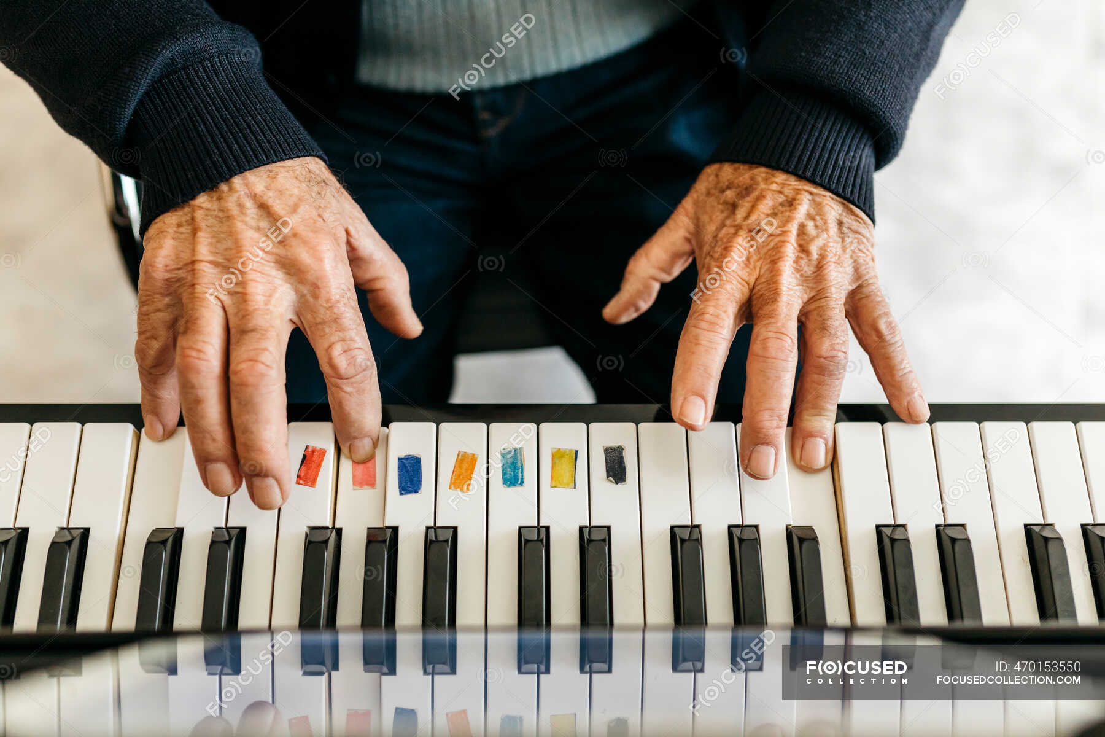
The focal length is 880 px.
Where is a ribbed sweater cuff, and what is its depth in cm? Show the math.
Location: (211, 131)
Endpoints: (138, 164), (277, 99)
Apparent span = √((277 − 138)² + (164 − 99)²) = 153 px
Actual span ≈ 7.5 cm
Depth = focal length × actual span ÷ apparent span = 880 × 7.5 ÷ 153 = 43.1 cm
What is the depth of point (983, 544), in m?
0.399
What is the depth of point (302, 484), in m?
0.397
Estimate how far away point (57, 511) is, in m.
0.393
